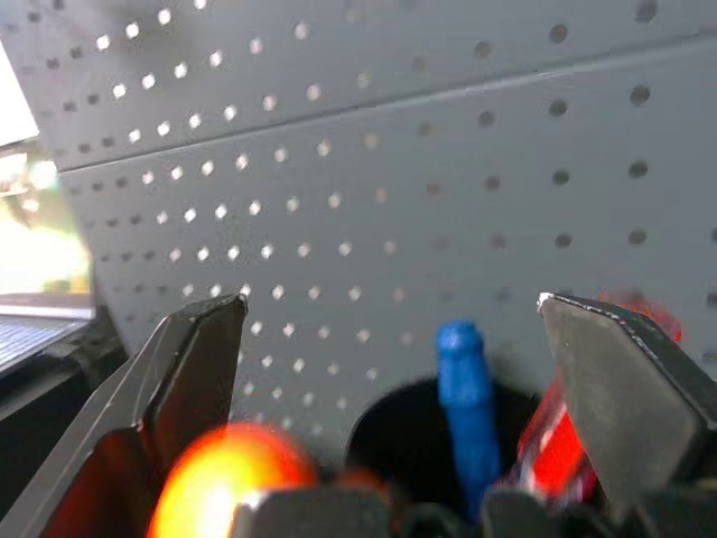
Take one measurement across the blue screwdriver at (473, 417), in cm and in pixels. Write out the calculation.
Actual span ~ 1.8 cm
Endpoints: (448, 424), (494, 413)
Span in the image = sqrt((494 - 448)**2 + (424 - 413)**2) = 47 px
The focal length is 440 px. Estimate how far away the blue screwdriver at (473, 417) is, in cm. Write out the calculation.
Depth = focal length * actual span / span in the image = 440 * 1.8 / 47 = 16.9 cm
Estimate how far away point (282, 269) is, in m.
0.250
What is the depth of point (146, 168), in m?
0.264
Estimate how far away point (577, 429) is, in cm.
8.9
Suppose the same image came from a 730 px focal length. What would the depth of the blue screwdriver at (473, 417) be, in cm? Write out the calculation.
Depth = focal length * actual span / span in the image = 730 * 1.8 / 47 = 28.0 cm
